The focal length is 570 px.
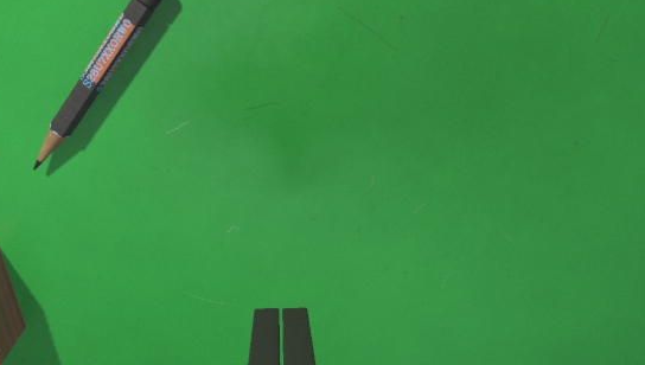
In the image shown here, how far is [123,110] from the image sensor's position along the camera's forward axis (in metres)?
0.206

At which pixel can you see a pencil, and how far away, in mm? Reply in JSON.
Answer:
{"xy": [103, 64], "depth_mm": 191}

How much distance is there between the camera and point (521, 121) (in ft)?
0.711

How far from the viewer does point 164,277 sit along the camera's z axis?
0.776ft

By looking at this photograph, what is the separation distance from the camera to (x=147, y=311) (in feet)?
0.797

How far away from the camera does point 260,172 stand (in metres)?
0.219

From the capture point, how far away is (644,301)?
0.254 m

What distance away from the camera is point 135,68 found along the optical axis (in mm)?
200
